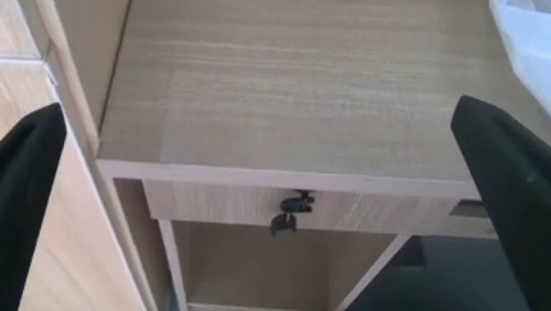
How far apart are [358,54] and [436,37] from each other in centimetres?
8.2

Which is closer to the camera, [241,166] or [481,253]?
[241,166]

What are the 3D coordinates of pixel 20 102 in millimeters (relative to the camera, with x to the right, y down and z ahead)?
(-173, -35, 319)

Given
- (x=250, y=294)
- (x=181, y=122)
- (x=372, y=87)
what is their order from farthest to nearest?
(x=250, y=294)
(x=372, y=87)
(x=181, y=122)

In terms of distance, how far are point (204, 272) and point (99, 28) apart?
636 millimetres

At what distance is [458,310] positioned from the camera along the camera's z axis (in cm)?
108.3

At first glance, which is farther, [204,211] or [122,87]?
[204,211]

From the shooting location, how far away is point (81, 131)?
1.201 ft

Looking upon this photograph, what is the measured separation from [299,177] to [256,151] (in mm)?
39

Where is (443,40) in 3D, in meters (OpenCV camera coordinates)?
(0.158, -0.110, 0.493)

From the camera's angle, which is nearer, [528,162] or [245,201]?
[528,162]

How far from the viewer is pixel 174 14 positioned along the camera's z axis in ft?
1.536

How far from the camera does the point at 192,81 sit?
1.407 ft

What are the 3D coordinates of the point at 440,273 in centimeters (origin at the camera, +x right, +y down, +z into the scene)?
(34.5, 24.9, 111.7)

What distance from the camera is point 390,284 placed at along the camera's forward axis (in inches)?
42.89

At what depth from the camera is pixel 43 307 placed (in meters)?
0.788

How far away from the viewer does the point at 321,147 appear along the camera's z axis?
410 millimetres

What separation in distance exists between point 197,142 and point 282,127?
2.82 inches

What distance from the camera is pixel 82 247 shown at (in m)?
0.552

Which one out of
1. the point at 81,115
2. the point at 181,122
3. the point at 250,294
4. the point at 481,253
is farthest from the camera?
the point at 481,253

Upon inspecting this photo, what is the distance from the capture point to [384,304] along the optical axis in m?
1.067

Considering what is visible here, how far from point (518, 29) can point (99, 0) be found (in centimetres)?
32.8

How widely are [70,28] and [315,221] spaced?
30.5cm
